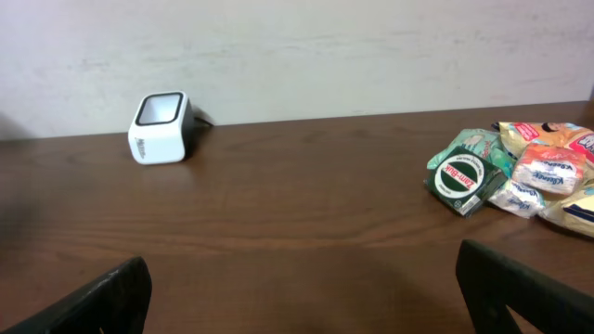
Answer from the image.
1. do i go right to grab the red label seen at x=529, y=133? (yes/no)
Yes
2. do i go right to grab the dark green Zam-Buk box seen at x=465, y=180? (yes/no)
Yes
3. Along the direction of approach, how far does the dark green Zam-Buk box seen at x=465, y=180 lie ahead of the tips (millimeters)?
Approximately 228 mm
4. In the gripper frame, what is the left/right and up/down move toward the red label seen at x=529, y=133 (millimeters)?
Right 287 mm; down 44 mm
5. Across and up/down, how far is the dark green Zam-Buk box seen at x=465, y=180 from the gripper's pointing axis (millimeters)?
Right 190 mm; down 83 mm
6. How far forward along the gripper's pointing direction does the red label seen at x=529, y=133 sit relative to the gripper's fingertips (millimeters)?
Approximately 281 mm
